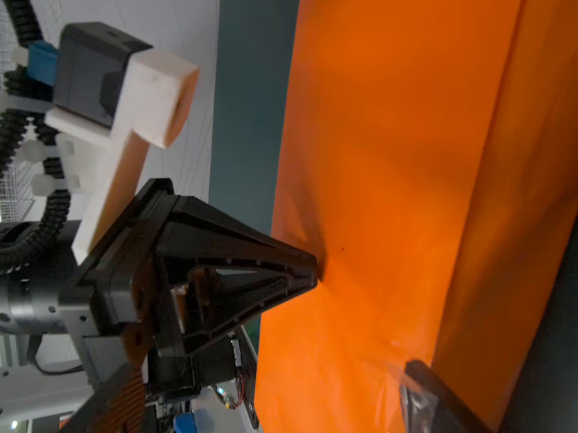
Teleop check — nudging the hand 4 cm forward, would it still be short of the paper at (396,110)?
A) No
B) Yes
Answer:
B
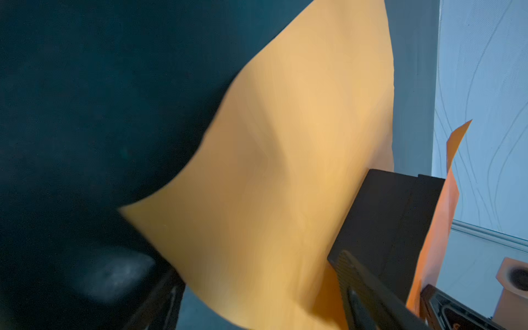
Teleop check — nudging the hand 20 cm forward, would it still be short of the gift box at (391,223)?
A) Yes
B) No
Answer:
B
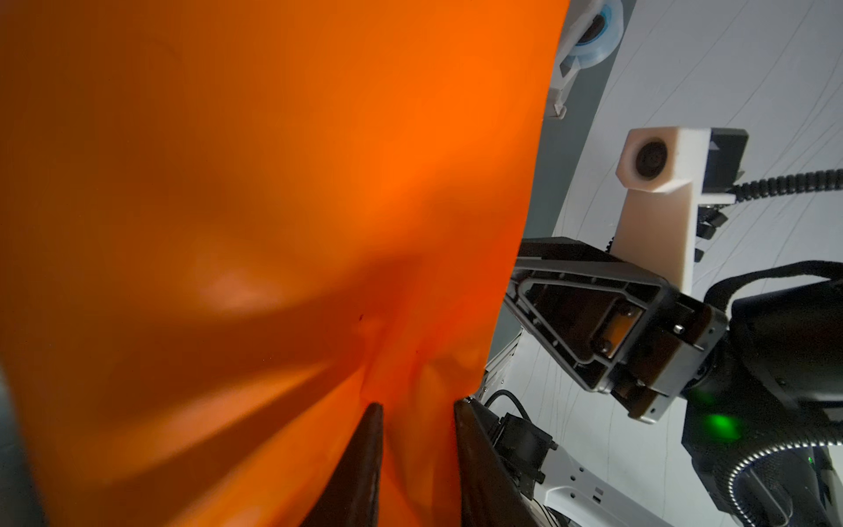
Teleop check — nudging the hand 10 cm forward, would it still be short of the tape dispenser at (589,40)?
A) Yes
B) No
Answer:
A
